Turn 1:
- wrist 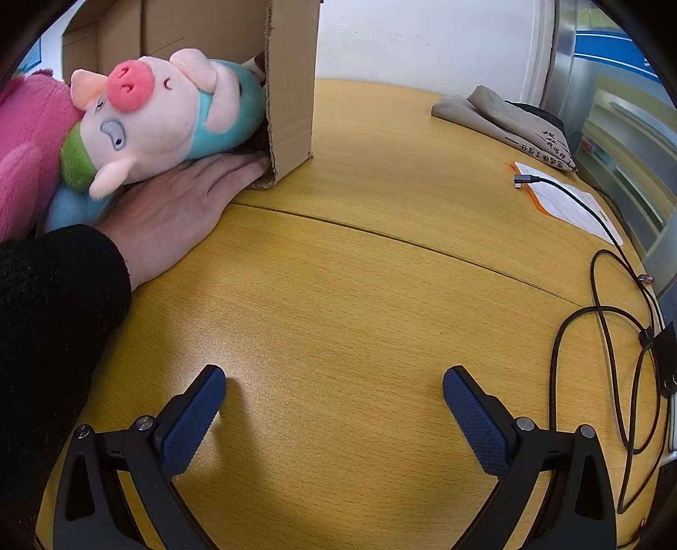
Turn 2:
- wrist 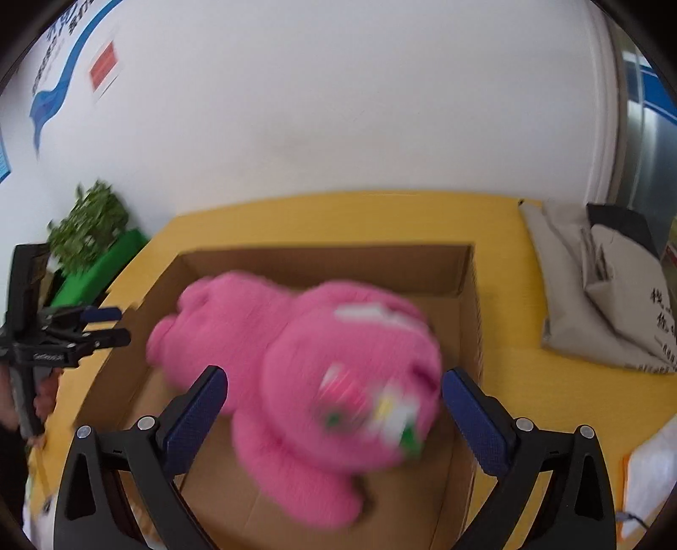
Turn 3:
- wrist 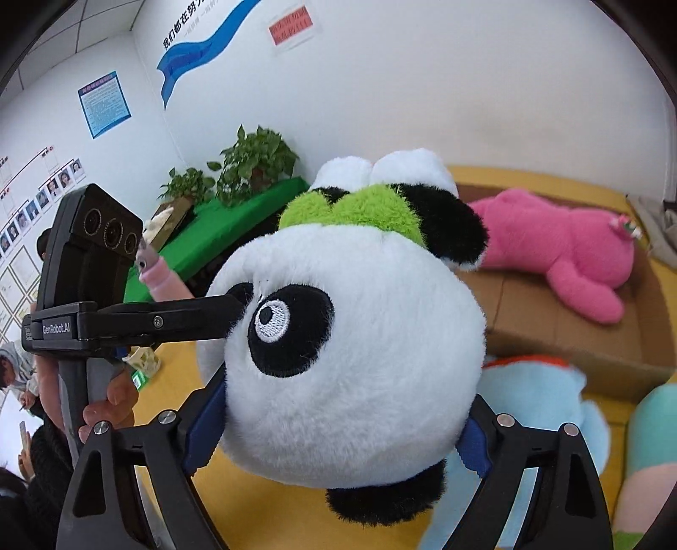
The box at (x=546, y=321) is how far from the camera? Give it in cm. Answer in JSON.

{"result_cm": 26.5}

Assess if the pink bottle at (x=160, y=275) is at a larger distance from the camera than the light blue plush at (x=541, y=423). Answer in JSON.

{"result": true}

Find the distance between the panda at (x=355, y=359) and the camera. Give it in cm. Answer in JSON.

{"result_cm": 7.8}

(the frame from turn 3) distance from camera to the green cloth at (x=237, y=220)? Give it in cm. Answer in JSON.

{"result_cm": 104.6}

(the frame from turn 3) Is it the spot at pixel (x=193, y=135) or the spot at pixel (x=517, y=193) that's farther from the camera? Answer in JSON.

{"result": "spot at pixel (x=193, y=135)"}

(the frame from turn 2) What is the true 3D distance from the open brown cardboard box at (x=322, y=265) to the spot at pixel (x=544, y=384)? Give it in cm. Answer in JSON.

{"result_cm": 31.1}

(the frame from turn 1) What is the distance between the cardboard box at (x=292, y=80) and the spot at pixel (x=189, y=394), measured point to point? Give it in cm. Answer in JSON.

{"result_cm": 20.9}

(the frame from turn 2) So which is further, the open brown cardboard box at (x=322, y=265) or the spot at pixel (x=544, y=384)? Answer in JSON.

{"result": "open brown cardboard box at (x=322, y=265)"}

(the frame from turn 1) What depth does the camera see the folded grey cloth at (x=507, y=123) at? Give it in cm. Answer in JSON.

{"result_cm": 32.7}

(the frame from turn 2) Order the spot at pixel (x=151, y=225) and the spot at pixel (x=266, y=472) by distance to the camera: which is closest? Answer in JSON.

{"result": "spot at pixel (x=266, y=472)"}

